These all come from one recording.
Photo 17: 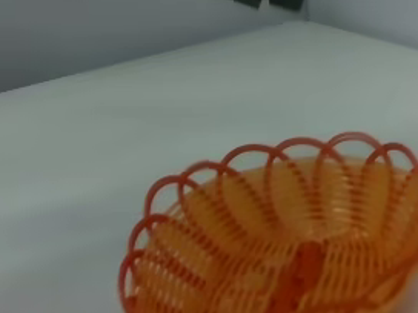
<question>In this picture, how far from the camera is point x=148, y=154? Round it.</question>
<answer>roughly 27 inches</answer>
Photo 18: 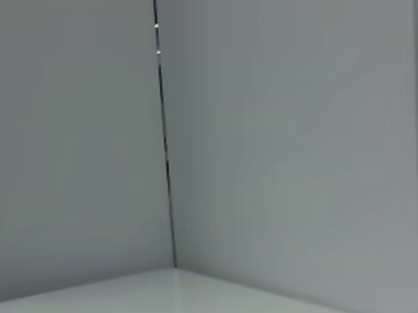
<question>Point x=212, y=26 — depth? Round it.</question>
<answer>roughly 35 inches</answer>
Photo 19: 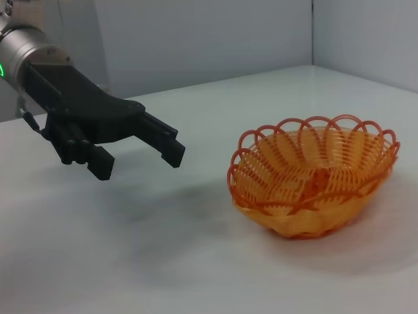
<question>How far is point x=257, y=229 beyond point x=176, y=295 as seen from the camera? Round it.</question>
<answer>roughly 3 inches</answer>
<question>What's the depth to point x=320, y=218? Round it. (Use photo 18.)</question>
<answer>roughly 31 inches</answer>
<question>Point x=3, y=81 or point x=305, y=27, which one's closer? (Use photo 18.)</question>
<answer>point x=305, y=27</answer>
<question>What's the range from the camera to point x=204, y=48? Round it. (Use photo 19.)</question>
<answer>roughly 38 inches</answer>
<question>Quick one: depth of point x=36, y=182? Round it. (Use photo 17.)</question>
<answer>roughly 26 inches</answer>
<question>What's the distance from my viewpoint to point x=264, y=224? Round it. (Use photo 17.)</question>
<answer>roughly 19 inches</answer>
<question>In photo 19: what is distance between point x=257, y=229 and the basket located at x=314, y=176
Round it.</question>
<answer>roughly 3 inches</answer>
